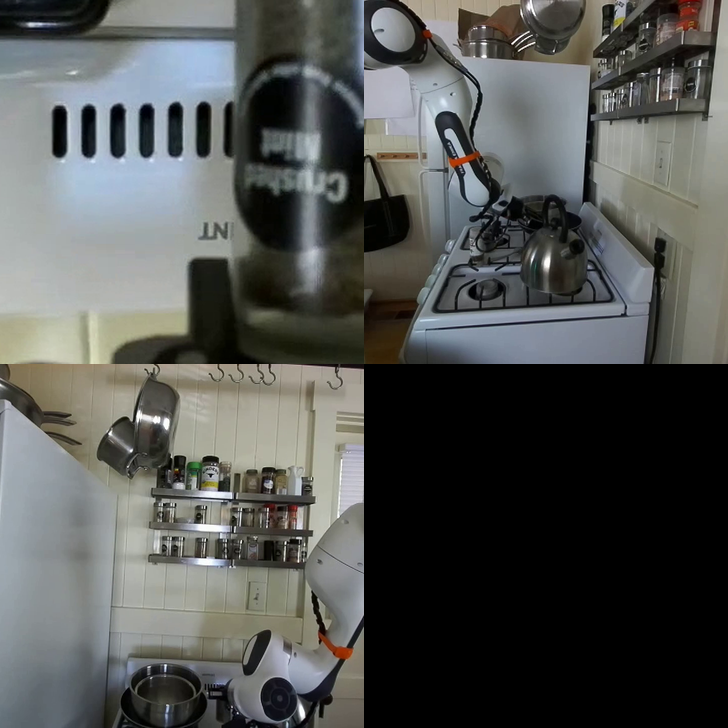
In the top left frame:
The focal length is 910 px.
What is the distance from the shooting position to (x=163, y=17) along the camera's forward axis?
328mm

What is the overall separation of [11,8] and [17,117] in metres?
0.067

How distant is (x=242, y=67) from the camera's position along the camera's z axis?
0.478ft

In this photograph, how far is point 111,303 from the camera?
1.161 feet

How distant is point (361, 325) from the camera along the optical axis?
0.135 m

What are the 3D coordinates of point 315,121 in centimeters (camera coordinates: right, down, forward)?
(2.0, -0.9, 13.5)

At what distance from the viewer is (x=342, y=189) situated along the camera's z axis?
0.134m

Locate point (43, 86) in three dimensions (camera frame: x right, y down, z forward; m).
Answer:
(-0.051, -0.035, 0.336)

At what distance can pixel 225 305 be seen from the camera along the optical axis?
0.463 feet

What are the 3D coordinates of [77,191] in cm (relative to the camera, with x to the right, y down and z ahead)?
(-4.0, 0.4, 34.4)

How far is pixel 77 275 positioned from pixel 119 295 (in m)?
0.018

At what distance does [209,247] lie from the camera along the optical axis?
35.4 cm

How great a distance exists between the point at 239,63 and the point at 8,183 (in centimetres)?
20.8

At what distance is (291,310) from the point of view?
0.138 m

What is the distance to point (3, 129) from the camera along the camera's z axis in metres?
0.337

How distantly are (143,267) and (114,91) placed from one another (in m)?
0.069
